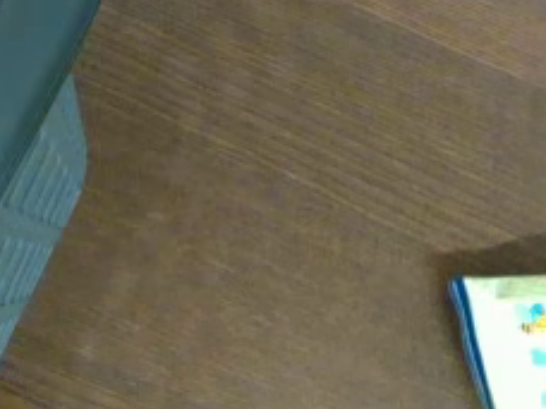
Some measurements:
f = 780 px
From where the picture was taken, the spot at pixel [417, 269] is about 428mm away.
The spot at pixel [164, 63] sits 434mm from the camera.
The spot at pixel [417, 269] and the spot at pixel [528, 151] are 89mm apart.
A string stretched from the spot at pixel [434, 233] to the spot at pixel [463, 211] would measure 20mm.
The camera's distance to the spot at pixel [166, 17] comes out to 438mm.
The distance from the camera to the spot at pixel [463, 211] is 434mm.
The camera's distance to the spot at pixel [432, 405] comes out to 418mm.
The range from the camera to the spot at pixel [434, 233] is 431mm.
